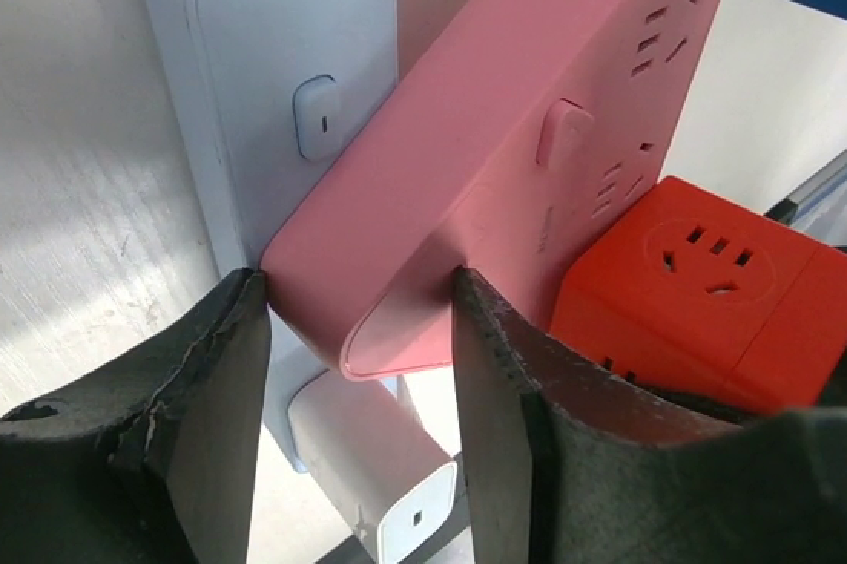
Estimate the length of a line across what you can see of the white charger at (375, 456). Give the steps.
Physical size ~ 3.4 cm
Opposite edges: (325, 494), (421, 422)
Size in the image = sqrt((421 - 325)**2 + (494 - 422)**2) = 120 px
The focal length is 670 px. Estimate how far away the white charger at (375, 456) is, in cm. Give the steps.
Distance = focal length * physical size / size in the image = 670 * 3.4 / 120 = 19.0 cm
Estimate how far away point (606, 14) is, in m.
0.123
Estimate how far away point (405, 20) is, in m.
0.164
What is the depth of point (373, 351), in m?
0.135
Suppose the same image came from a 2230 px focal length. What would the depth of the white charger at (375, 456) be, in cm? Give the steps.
Distance = focal length * physical size / size in the image = 2230 * 3.4 / 120 = 63.2 cm
